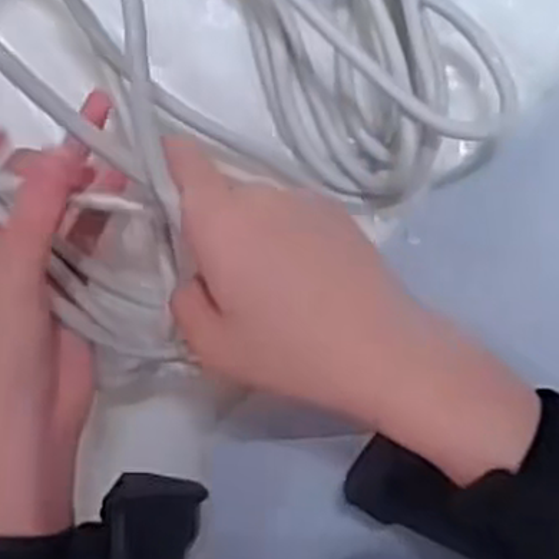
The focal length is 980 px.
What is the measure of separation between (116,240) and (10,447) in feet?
0.439

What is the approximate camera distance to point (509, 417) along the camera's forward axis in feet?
1.057

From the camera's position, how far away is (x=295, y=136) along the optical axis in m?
0.459

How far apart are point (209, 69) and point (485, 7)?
0.134 meters

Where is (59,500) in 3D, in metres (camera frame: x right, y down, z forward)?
(-0.084, 0.084, 0.377)

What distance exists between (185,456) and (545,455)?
208 millimetres

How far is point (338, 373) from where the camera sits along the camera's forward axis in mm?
334

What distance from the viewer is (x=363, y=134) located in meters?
0.463

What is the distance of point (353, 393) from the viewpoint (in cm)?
33.3

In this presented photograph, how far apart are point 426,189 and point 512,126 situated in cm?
4.9

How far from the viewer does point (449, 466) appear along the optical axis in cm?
32.6

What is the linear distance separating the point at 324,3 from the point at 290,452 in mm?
205

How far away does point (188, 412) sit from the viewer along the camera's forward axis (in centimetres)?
49.8

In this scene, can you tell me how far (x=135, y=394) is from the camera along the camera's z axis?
497 millimetres

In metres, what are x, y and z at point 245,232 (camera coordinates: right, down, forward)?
(-0.012, -0.017, 0.349)

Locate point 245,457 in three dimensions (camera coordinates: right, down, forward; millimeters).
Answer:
(-15, 77, 438)

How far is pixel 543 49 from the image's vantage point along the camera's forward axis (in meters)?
0.475
